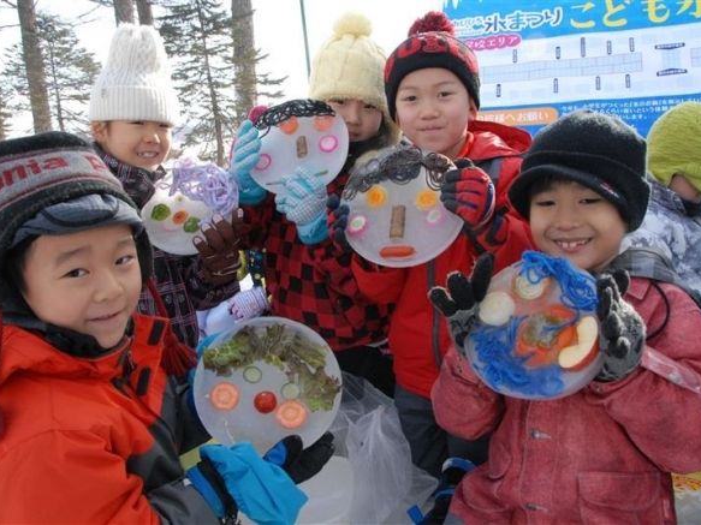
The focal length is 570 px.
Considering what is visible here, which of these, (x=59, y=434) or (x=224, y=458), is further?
(x=224, y=458)

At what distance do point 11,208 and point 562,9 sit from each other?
377 centimetres

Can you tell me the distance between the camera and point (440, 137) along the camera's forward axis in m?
1.55

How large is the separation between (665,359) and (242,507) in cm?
86

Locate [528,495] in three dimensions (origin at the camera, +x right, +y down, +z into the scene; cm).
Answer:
(37, 49, 120)

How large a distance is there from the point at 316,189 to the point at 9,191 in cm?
72

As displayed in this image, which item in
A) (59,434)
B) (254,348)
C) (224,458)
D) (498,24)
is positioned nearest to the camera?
(59,434)

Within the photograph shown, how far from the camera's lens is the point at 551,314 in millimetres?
1084

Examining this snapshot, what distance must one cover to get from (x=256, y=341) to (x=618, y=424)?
92 centimetres

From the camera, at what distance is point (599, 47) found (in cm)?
375

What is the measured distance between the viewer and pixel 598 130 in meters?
1.20

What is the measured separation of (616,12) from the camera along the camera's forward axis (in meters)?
3.68

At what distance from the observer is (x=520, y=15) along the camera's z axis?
3835 millimetres

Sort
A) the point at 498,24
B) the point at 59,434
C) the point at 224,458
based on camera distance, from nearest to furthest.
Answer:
the point at 59,434
the point at 224,458
the point at 498,24

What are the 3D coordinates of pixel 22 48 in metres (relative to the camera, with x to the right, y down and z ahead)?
(-5.64, -3.68, 9.74)

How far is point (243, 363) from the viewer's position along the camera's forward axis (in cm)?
155

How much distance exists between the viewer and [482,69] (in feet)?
12.9

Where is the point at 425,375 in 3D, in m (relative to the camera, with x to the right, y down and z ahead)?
(0.20, 0.30, 1.54)

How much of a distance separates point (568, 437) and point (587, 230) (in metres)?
0.43

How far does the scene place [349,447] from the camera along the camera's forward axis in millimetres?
1770

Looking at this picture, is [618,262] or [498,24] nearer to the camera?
[618,262]

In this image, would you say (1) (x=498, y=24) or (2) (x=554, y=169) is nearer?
(2) (x=554, y=169)

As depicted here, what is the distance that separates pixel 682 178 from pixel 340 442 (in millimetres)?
1605
